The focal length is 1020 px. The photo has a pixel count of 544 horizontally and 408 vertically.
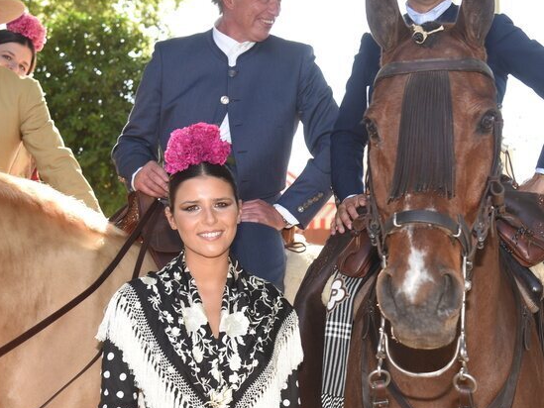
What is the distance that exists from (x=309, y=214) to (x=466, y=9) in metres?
1.61

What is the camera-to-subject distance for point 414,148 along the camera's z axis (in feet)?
12.3

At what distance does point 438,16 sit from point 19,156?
3.08 m

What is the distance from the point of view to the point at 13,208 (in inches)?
179

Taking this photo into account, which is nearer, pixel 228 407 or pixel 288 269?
pixel 228 407

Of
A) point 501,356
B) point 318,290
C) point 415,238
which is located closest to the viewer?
point 415,238

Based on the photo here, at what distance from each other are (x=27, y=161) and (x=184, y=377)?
3.69 m

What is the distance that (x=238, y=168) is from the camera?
5.53 meters

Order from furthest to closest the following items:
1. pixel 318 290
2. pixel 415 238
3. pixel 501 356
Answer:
pixel 318 290
pixel 501 356
pixel 415 238

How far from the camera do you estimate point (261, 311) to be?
12.8ft

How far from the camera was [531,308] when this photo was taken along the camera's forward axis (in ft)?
15.0

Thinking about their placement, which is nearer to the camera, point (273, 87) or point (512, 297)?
point (512, 297)

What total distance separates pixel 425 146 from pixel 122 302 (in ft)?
4.07

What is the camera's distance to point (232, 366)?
12.2 feet

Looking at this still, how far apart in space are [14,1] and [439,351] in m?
3.93

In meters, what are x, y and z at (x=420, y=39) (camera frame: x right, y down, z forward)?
(0.61, -0.68, 4.14)

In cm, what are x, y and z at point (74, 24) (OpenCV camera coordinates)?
(-287, -263, 1499)

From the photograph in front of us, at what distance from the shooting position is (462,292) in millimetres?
3488

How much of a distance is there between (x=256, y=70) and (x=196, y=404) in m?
2.42

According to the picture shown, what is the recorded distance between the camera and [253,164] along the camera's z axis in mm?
5551

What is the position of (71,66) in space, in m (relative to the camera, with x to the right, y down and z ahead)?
(-2.86, -1.96, 14.70)

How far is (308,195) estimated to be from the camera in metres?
5.37

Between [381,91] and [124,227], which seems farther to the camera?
[124,227]
